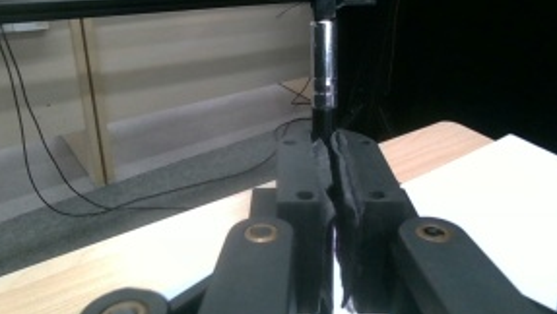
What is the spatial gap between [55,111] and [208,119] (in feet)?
2.14

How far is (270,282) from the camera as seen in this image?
6.1 centimetres

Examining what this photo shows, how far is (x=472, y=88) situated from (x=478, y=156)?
776mm

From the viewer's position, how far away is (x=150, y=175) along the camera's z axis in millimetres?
1613

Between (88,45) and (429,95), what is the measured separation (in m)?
1.10

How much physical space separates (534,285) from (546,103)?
850 mm

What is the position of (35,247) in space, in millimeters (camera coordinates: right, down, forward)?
(-727, 269, 1277)

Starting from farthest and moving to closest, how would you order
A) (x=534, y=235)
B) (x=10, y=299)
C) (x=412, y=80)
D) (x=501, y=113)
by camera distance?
(x=412, y=80) > (x=501, y=113) > (x=534, y=235) > (x=10, y=299)

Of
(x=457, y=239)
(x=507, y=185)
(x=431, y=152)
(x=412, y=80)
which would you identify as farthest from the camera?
(x=412, y=80)

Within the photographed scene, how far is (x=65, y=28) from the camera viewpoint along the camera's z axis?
1.19 metres

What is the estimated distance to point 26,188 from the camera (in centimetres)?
140.1

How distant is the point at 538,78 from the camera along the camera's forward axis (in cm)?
104.8

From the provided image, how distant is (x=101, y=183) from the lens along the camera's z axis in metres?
1.51

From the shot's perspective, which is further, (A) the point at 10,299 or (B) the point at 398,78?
(B) the point at 398,78

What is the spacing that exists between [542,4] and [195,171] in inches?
49.42

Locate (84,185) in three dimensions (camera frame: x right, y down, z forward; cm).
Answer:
(-69.5, 10.0, 152.0)

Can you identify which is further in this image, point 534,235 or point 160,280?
point 534,235

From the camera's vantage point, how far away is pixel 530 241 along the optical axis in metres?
0.42

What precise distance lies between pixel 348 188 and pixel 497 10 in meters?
1.24

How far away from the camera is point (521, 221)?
446 mm

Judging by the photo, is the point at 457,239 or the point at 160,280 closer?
the point at 457,239

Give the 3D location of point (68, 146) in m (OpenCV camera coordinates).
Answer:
(-0.719, -0.038, 1.450)

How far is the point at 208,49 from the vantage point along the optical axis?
153.2 centimetres
